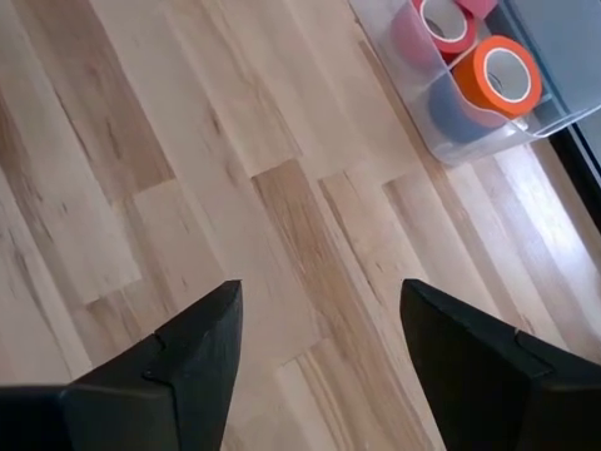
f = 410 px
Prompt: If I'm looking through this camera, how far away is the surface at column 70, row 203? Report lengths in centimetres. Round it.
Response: approx. 24cm

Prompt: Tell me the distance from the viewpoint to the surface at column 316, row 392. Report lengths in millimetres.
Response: approx. 265mm

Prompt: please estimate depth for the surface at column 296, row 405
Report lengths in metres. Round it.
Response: approx. 0.26m

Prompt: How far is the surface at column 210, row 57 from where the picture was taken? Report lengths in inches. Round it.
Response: approx. 11in

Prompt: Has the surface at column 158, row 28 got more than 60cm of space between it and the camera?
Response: no

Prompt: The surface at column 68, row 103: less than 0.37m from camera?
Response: yes

